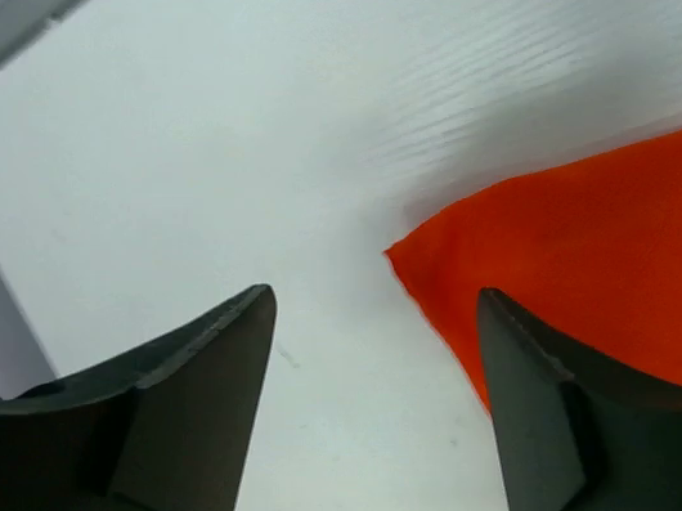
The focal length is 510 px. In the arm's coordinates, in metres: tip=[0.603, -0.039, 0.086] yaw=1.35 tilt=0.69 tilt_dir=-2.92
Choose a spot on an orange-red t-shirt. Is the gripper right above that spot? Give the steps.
Orange-red t-shirt: at (656, 255)
Spot straight below the gripper: (422, 250)
Error right in the picture ≈ 0.081 m
Error up in the picture ≈ 0.006 m
Picture right, in the arm's axes = (cos(yaw), sin(yaw)) = (cos(1.35), sin(1.35)) = (0.219, 0.976)
Picture up, in the arm's axes = (-sin(yaw), cos(yaw)) = (-0.976, 0.219)
Move = error right × picture right + error up × picture up = 0.081 × (0.219, 0.976) + 0.006 × (-0.976, 0.219) = (0.012, 0.080) m
New position = tip + move = (0.603, -0.039) + (0.012, 0.080) = (0.615, 0.041) m
Length of the move = √(0.012² + 0.080²) = 0.081 m
Lined up (within 0.02 m)? 0.081 ≥ 0.02, so no
